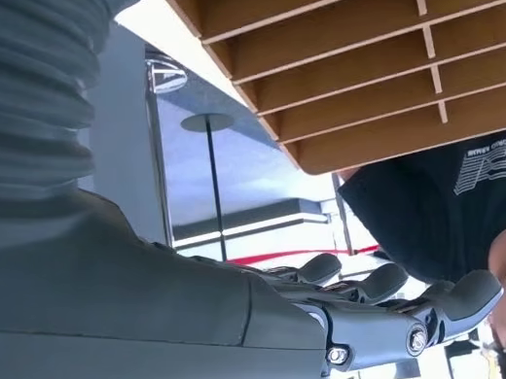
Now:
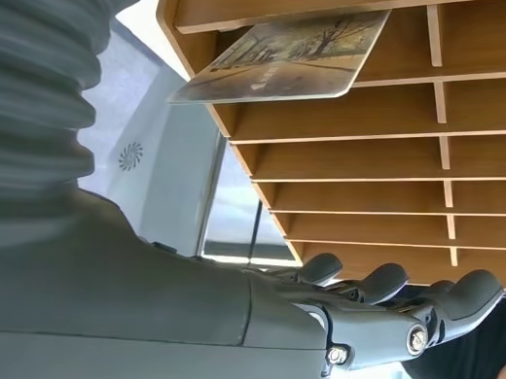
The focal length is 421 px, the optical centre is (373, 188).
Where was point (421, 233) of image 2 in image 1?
[408, 96]
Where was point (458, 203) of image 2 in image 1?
[440, 50]
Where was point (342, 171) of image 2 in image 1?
[321, 45]
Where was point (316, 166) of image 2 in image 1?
[295, 48]
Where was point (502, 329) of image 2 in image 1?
[483, 210]
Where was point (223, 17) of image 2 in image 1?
out of view
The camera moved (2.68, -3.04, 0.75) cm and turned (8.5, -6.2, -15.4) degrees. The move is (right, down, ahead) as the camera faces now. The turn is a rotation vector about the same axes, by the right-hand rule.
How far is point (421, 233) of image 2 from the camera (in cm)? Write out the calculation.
In image 1: (408, 96)
Lens distortion: small
Corrected for the turn = (408, 96) rotated by (-8.5, 6.2, 15.4) degrees = (468, 177)
Shift in y = 177 - 233 = -56 px
Pixels from centre = 177 - 188 = -11 px
Depth = (focal length * move down - pixels from centre * move ahead) / shift = (421 * (-3.04) - (-11) * 0.75) / (-56) = (-1279.84 - (-8.25)) / (-56) = -1271.59 / (-56) = 22.7 cm
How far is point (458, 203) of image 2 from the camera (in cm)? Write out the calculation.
In image 1: (440, 50)
Lens distortion: small
Corrected for the turn = (440, 50) rotated by (-8.5, 6.2, 15.4) degrees = (510, 141)
Shift in y = 141 - 203 = -62 px
Pixels from centre = 141 - 188 = -47 px
Depth = (focal length * move down - pixels from centre * move ahead) / shift = (421 * (-3.04) - (-47) * 0.75) / (-62) = (-1279.84 - (-35.25)) / (-62) = -1244.59 / (-62) = 20.1 cm
